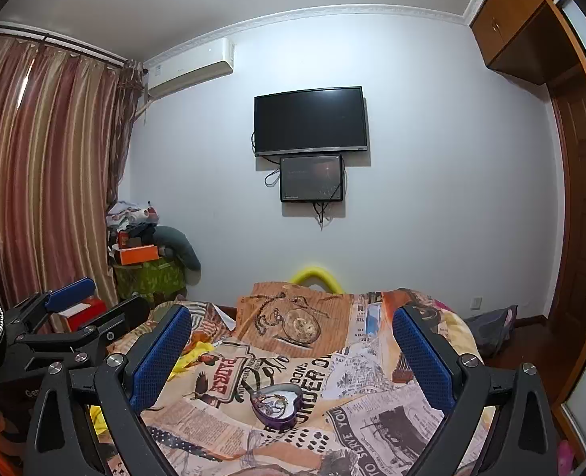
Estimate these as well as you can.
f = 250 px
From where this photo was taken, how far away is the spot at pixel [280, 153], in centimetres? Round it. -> 153
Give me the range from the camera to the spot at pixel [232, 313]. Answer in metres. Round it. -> 1.13
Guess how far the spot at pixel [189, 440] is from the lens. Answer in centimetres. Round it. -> 28
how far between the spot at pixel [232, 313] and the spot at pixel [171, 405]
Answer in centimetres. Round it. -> 77
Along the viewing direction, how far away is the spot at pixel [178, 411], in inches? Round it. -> 14
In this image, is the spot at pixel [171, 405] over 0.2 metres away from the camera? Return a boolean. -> True
